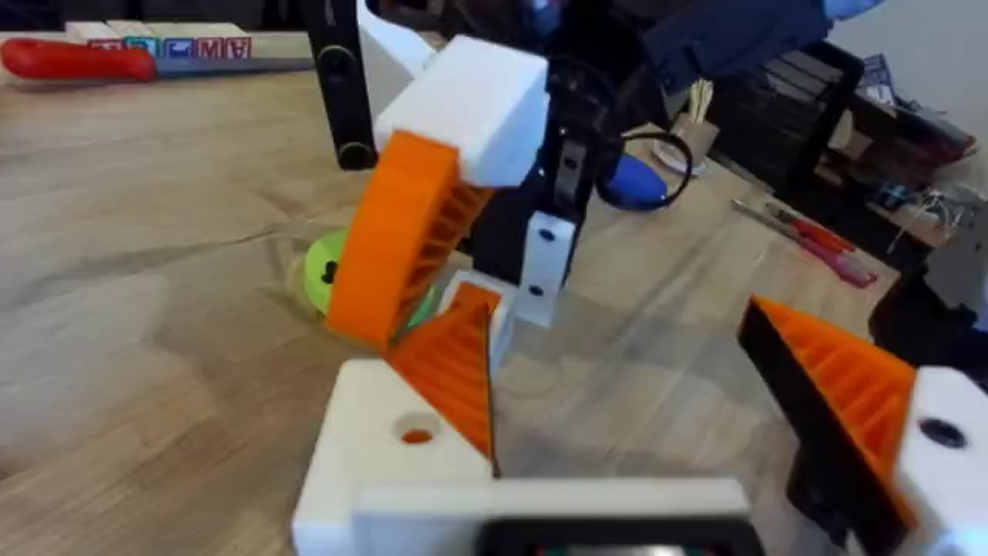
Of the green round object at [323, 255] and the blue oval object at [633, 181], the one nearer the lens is the green round object.
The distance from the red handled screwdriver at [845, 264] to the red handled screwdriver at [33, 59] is 34.0 inches.
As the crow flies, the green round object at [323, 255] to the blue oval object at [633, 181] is 15.4 inches.
